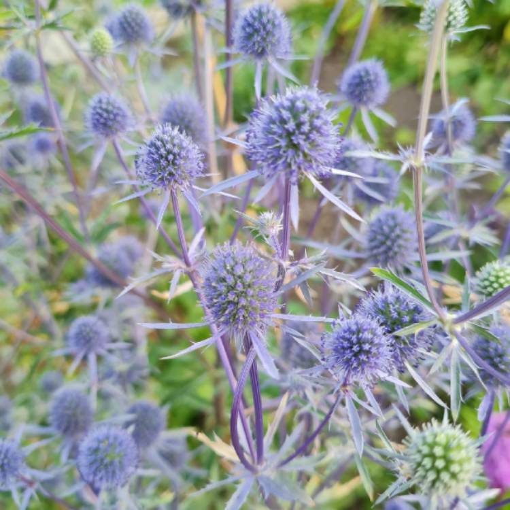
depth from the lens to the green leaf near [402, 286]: 17.4 cm.
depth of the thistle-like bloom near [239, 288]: 17.3 cm.
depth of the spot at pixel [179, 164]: 18.9 cm.
